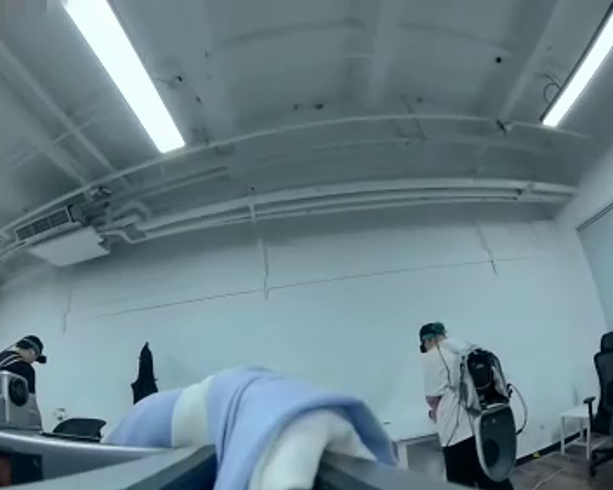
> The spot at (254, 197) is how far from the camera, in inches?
83.5 in
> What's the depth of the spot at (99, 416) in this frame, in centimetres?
168.5 cm
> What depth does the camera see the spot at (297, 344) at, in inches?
83.9 in
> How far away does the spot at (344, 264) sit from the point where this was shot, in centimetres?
249.8 cm
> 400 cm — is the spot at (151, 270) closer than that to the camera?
yes
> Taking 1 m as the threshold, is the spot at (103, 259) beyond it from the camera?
yes
